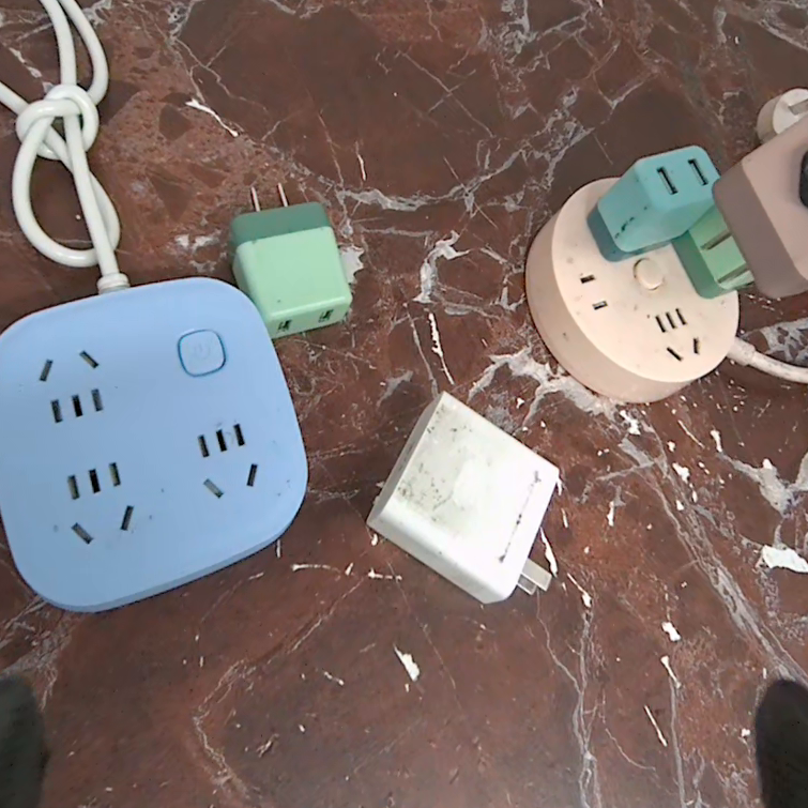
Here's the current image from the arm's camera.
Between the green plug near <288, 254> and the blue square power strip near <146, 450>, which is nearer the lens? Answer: The blue square power strip.
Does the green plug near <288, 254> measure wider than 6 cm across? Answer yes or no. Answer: No
